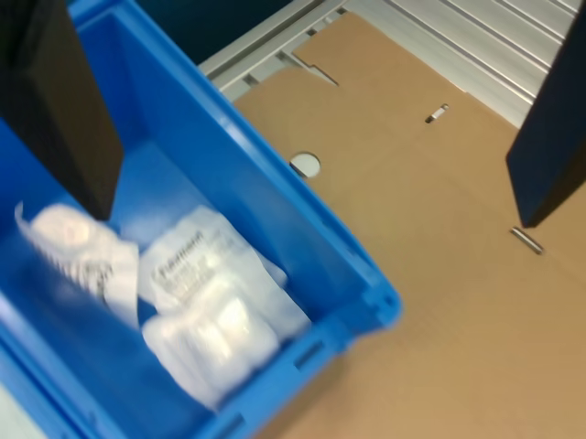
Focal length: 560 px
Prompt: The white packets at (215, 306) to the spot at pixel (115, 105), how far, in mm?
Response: 146mm

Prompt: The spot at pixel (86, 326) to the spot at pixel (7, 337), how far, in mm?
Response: 127mm

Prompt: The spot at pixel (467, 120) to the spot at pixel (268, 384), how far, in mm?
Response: 288mm

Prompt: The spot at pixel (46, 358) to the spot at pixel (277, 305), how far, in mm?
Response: 147mm

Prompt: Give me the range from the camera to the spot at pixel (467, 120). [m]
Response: 0.477m

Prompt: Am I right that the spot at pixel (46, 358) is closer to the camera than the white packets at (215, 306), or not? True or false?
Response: True

